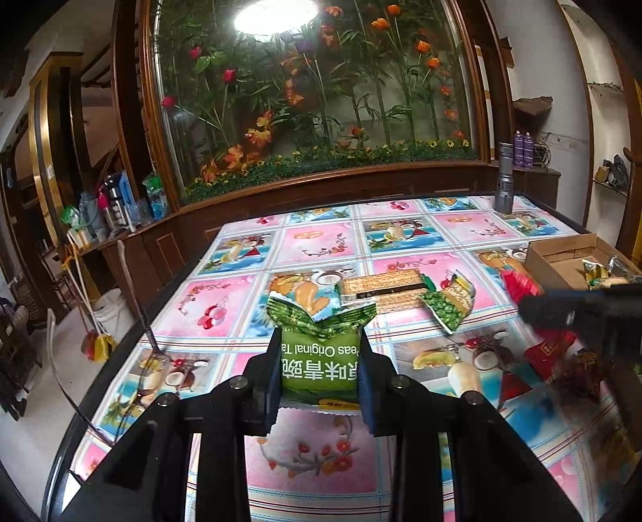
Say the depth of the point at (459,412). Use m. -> about 0.061 m
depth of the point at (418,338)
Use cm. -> about 20.1 cm
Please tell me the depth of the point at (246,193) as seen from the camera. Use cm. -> about 114.3 cm
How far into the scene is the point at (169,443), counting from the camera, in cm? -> about 4.8 cm
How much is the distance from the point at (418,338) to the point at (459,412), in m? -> about 0.148 m
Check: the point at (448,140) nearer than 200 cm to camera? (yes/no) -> yes
